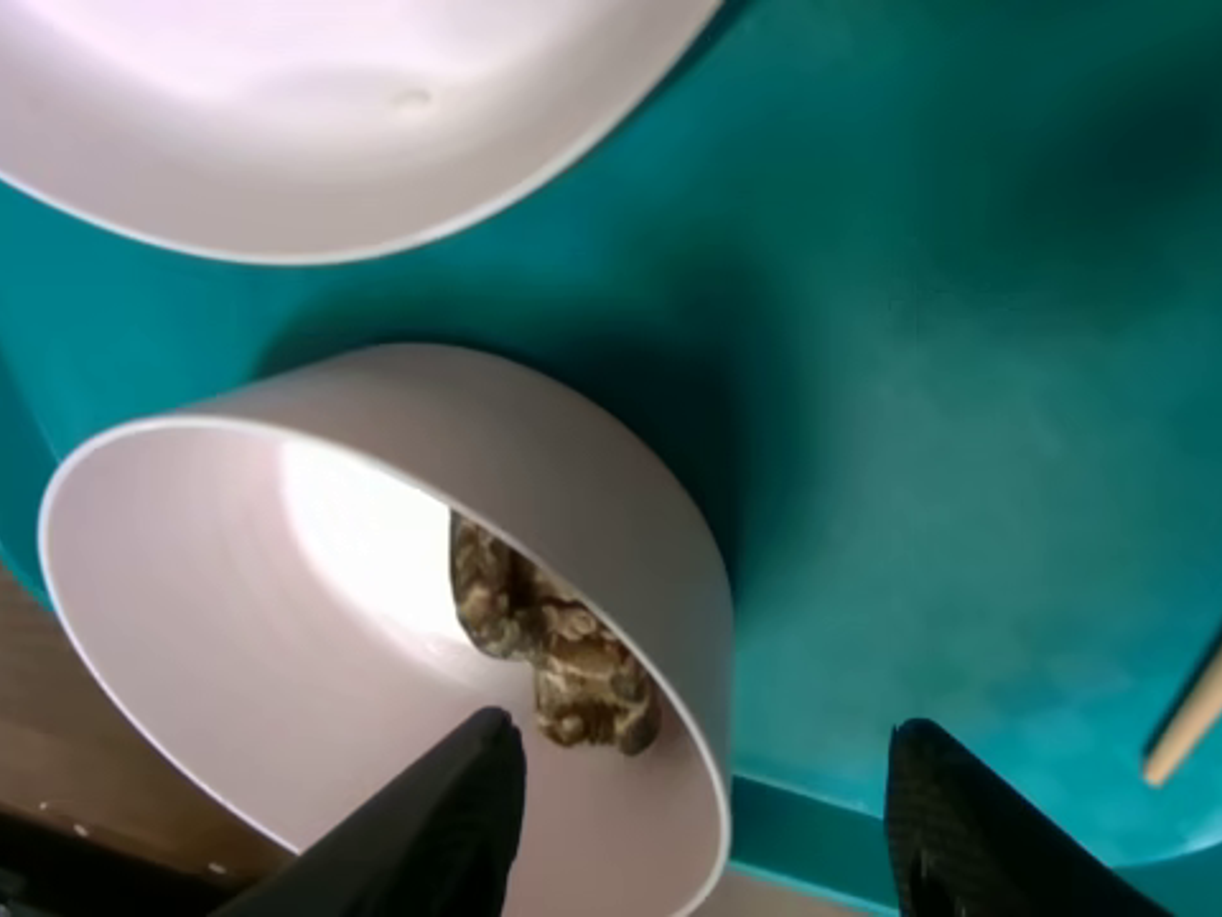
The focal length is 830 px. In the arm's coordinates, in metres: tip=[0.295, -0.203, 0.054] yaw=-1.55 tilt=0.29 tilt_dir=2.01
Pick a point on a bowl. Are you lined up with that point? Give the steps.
Bowl: at (243, 523)
Going straight down, the gripper lands at: (788, 496)
Gap right in the picture ≈ -0.102 m
Gap up in the picture ≈ -0.017 m
Picture right, in the arm's axes = (cos(yaw), sin(yaw)) = (cos(-1.55), sin(-1.55)) = (0.021, -1.000)
Picture up, in the arm's axes = (-sin(yaw), cos(yaw)) = (1.000, 0.021)
Move = gap right × picture right + gap up × picture up = -0.102 × (0.021, -1.000) + (-0.017) × (1.000, 0.021) = (-0.019, 0.102) m
Target = tip + move = (0.295, -0.203) + (-0.019, 0.102) = (0.276, -0.101) m
Length of the move = √((-0.019)² + 0.102²) = 0.104 m
Lined up (within 0.02 m)? 0.104 ≥ 0.02, so no
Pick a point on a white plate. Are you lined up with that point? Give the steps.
White plate: at (278, 131)
Going straight down, the gripper lands at: (788, 496)
Gap right in the picture ≈ -0.079 m
Gap up in the picture ≈ 0.055 m
Picture right, in the arm's axes = (cos(yaw), sin(yaw)) = (cos(-1.55), sin(-1.55)) = (0.021, -1.000)
Picture up, in the arm's axes = (-sin(yaw), cos(yaw)) = (1.000, 0.021)
Move = gap right × picture right + gap up × picture up = -0.079 × (0.021, -1.000) + 0.055 × (1.000, 0.021) = (0.053, 0.080) m
Target = tip + move = (0.295, -0.203) + (0.053, 0.080) = (0.348, -0.123) m
Length of the move = √(0.053² + 0.080²) = 0.096 m
Lined up (within 0.02 m)? 0.096 ≥ 0.02, so no
